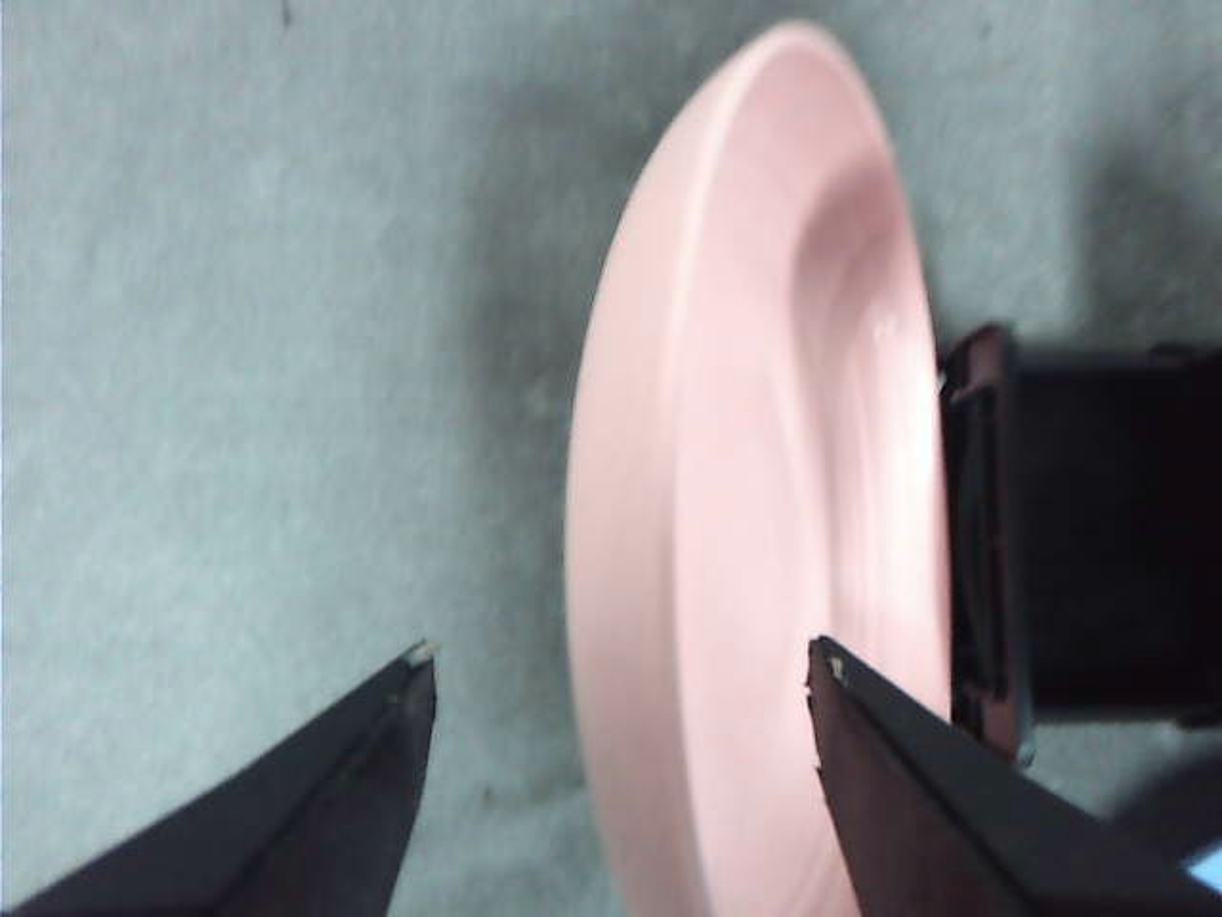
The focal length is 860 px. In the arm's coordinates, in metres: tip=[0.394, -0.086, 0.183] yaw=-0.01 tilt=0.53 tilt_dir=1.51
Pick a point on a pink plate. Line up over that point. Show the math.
Pink plate: pixel (757, 511)
Spot straight below the gripper: (630, 663)
Gap right in the picture ≈ 0.038 m
Gap up in the picture ≈ 0.033 m
Picture right, in the arm's axes = (cos(yaw), sin(yaw)) = (cos(-0.01), sin(-0.01)) = (1.000, -0.010)
Picture up, in the arm's axes = (-sin(yaw), cos(yaw)) = (0.010, 1.000)
Move = gap right * picture right + gap up * picture up = 0.038 * (1.000, -0.010) + 0.033 * (0.010, 1.000) = (0.038, 0.033) m
New position = tip + move = (0.394, -0.086) + (0.038, 0.033) = (0.432, -0.053) m
Length of the move = sqrt(0.038^2 + 0.033^2) = 0.050 m
Lined up to begin with (within 0.02 m)? 0.050 >= 0.02, so no
